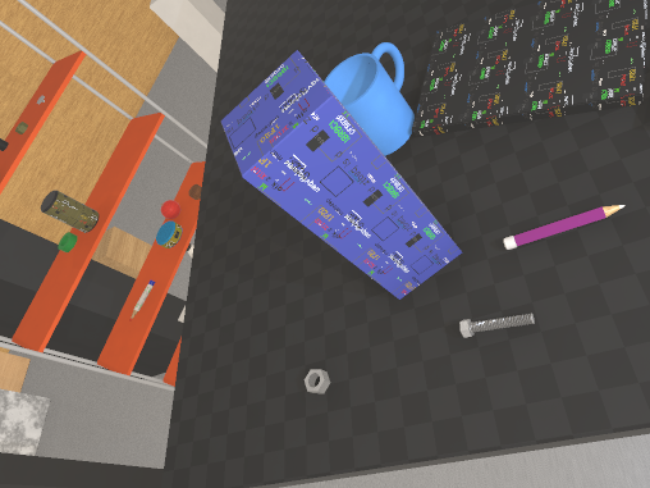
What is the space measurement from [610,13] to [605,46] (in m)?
0.038

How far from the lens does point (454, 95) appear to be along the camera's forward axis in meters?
0.467

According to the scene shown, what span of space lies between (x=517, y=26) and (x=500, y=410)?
1.204 feet

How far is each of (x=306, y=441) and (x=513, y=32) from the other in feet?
1.427

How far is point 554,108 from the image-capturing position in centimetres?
39.5

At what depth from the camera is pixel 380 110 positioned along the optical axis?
0.457 meters

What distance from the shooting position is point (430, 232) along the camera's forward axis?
36.3 cm

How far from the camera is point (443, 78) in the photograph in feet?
1.598

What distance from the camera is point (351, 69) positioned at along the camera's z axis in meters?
0.489

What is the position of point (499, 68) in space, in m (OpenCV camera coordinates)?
(0.170, -0.171, 0.449)

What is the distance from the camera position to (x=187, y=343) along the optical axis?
553 millimetres

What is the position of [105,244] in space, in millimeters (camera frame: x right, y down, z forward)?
(-976, -1, 2132)

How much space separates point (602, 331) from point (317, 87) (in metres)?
0.246

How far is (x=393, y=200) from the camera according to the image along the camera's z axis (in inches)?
12.80

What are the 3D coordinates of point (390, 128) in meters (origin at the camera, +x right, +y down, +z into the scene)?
(0.068, -0.118, 0.476)

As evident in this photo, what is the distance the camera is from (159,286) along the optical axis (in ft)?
4.693
